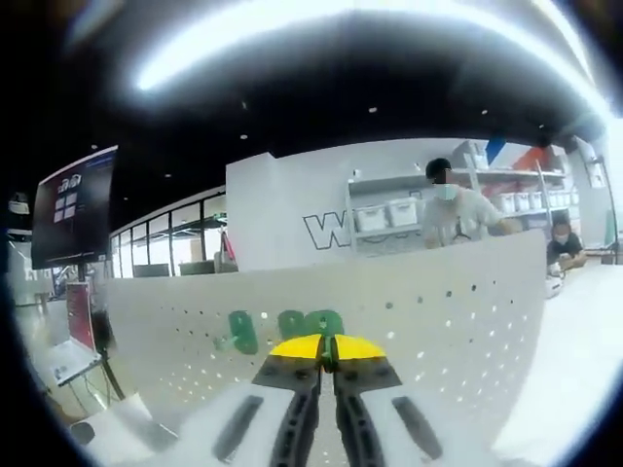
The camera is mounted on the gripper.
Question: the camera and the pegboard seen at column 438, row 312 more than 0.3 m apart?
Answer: No

